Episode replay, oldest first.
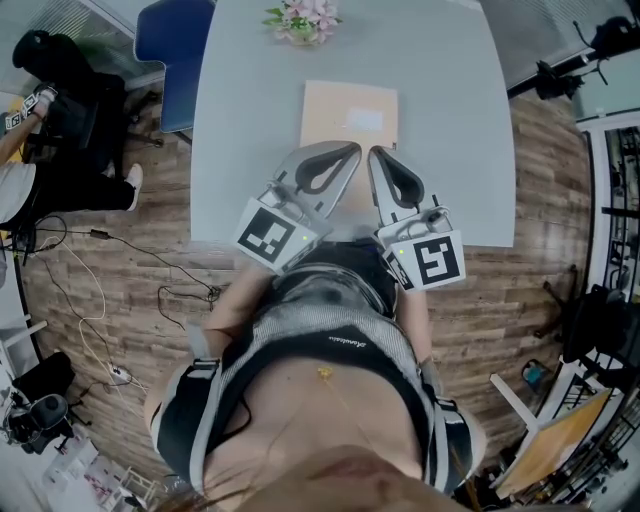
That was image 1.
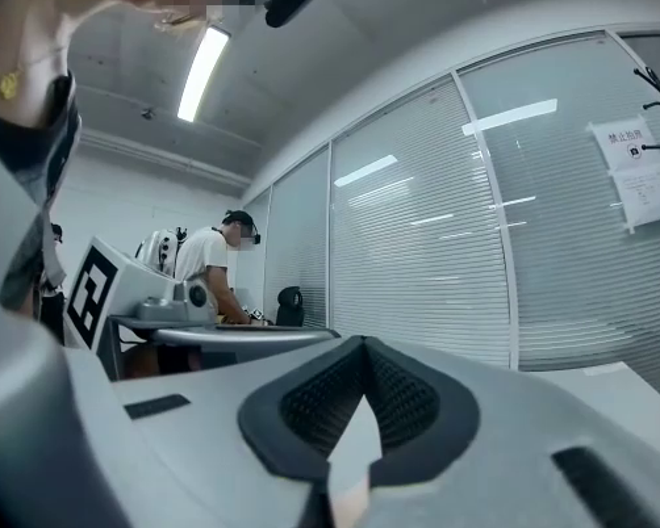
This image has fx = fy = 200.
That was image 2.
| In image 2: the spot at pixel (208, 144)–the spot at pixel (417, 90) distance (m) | 3.4 |
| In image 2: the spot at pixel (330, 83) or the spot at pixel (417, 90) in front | spot at pixel (417, 90) |
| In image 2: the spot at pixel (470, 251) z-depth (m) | 0.7 |
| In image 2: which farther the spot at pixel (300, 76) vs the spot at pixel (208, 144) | spot at pixel (208, 144) |
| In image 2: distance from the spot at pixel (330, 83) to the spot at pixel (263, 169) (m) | 1.5 |
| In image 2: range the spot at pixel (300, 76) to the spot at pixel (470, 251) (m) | 2.7 |
